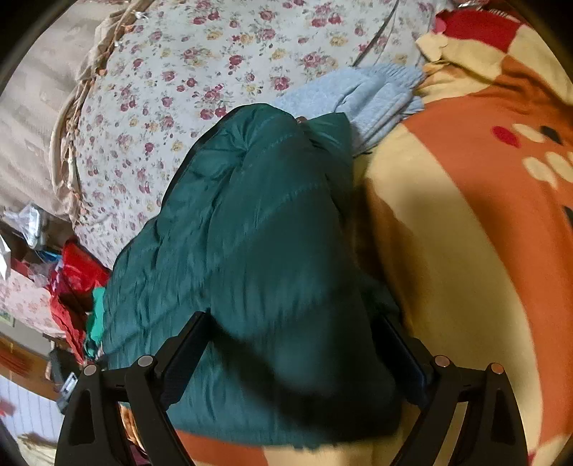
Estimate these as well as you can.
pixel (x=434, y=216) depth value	4.9 inches
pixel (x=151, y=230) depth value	7.6 inches
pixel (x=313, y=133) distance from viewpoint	5.8 inches
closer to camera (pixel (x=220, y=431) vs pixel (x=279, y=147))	pixel (x=220, y=431)
